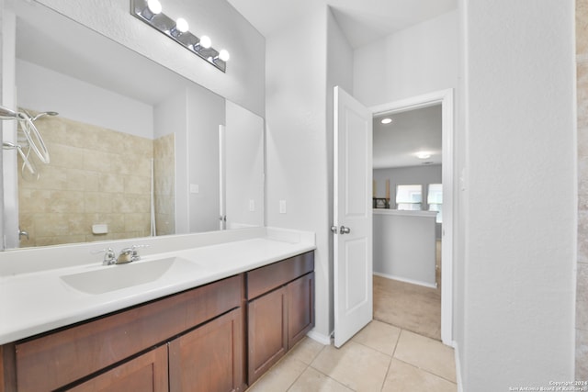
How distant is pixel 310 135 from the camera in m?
1.78

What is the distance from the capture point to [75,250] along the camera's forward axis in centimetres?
104

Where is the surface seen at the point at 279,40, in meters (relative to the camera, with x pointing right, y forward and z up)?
(-0.13, 1.99, 1.43)

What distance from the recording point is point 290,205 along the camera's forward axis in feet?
6.24

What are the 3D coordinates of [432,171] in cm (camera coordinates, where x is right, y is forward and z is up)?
(507, 791, 91)

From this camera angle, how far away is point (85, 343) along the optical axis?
69 centimetres

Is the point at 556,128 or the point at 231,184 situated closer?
the point at 556,128

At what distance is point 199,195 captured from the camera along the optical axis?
1572mm

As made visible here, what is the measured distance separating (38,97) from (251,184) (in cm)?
132

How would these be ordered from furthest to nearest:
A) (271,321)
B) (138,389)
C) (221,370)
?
(271,321) → (221,370) → (138,389)

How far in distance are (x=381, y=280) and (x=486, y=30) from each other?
2931mm

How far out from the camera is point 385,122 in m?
3.42

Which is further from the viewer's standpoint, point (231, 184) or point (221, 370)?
point (231, 184)

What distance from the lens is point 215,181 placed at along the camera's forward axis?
170 centimetres

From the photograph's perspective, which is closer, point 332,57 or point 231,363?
point 231,363

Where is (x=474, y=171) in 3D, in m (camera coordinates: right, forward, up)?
(0.81, 0.97, 0.11)

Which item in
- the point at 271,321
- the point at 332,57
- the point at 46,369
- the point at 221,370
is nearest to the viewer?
the point at 46,369

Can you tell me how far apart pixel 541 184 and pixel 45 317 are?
1.75 m

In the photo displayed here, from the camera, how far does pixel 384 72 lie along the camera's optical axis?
81.1 inches

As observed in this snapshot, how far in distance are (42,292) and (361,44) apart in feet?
9.21

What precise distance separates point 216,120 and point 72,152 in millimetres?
880

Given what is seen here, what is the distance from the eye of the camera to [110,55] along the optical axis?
119 centimetres

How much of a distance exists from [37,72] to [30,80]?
0.04 metres
